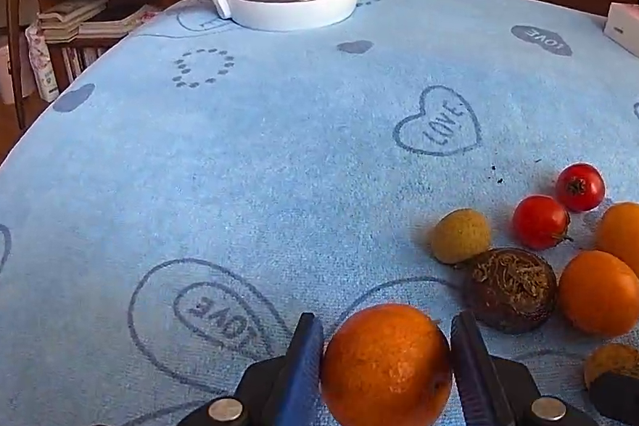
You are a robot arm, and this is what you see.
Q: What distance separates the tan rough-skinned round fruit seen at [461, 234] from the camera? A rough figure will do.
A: 20 cm
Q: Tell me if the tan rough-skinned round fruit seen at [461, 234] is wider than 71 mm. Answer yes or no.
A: no
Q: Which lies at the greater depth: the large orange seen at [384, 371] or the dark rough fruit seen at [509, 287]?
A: the dark rough fruit
